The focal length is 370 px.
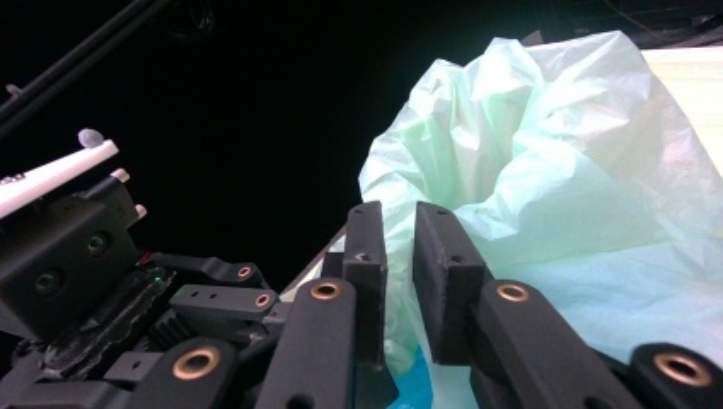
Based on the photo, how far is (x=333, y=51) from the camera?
100.6 centimetres

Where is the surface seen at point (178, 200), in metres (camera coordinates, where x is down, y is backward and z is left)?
(-0.010, -0.933, 0.461)

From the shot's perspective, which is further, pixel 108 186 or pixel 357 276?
pixel 108 186

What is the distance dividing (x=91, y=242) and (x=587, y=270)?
0.609ft

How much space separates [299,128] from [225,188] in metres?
0.26

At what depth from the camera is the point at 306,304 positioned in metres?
0.07

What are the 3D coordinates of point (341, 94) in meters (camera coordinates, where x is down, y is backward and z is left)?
(-0.313, -1.060, 0.054)

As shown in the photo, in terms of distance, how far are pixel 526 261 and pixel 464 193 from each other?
0.156ft

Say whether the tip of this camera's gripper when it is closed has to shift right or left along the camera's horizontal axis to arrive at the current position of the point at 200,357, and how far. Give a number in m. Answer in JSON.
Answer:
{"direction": "left", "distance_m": 0.034}

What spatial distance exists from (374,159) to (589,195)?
93 mm

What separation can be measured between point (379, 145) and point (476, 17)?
3.961ft

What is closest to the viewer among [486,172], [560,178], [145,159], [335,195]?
[560,178]

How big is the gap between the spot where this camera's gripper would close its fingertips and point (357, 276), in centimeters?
3.7

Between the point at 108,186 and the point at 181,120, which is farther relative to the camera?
the point at 181,120

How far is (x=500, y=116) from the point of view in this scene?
0.562 ft

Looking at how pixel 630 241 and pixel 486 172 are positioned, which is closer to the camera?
pixel 630 241

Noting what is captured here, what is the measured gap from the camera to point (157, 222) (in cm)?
92.4

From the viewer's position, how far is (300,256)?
1169 millimetres

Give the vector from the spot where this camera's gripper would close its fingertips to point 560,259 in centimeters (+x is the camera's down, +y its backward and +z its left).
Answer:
(1.5, -2.8, -6.7)

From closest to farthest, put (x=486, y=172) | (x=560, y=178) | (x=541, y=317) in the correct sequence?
(x=541, y=317) < (x=560, y=178) < (x=486, y=172)

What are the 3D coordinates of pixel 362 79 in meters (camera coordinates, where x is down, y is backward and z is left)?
(-0.363, -1.075, -0.004)

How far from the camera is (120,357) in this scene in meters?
0.12

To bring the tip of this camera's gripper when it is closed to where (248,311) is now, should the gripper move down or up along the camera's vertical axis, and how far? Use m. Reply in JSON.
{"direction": "down", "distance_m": 0.031}

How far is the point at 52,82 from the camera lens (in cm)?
71.8

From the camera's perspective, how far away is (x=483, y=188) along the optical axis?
0.17m

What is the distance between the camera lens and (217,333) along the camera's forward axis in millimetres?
143

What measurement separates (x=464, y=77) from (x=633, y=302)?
4.72 inches
